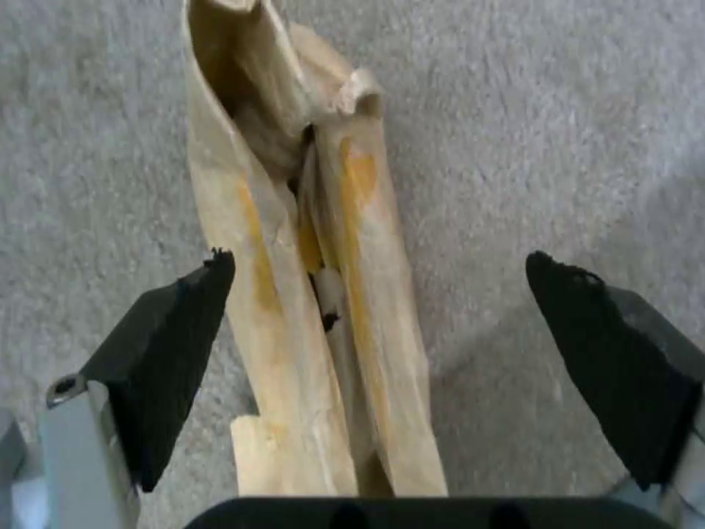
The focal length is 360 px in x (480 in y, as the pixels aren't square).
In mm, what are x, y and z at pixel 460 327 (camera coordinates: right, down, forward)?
(54, 23, 181)

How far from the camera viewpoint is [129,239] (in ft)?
0.485

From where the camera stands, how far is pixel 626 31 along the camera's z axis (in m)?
0.167

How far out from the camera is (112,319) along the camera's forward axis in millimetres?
152

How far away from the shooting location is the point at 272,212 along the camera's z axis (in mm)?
121

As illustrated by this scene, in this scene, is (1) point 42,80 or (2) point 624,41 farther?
(2) point 624,41

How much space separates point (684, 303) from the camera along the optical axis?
0.201 m

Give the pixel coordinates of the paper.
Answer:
(316,308)

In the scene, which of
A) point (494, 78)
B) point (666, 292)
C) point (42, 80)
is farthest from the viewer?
point (666, 292)

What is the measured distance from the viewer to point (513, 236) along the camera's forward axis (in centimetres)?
17.7

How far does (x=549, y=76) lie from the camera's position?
165mm

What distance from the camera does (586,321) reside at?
0.325 feet

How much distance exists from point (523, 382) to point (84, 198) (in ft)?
0.711

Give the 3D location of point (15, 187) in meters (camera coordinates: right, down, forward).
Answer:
(-0.131, -0.023, 0.138)

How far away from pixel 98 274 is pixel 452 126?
0.525 ft

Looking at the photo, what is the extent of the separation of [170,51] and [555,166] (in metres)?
0.176

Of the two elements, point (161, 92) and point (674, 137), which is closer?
point (161, 92)

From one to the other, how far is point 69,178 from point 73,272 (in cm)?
2.9
